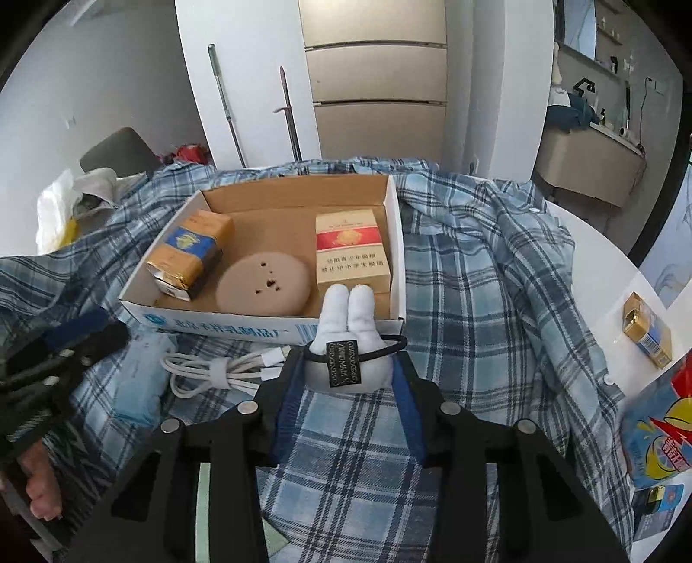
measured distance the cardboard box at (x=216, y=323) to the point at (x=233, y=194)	19 centimetres
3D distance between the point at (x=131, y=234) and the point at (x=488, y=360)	46 centimetres
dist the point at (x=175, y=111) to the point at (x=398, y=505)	365 centimetres
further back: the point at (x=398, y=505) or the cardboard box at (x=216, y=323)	the cardboard box at (x=216, y=323)
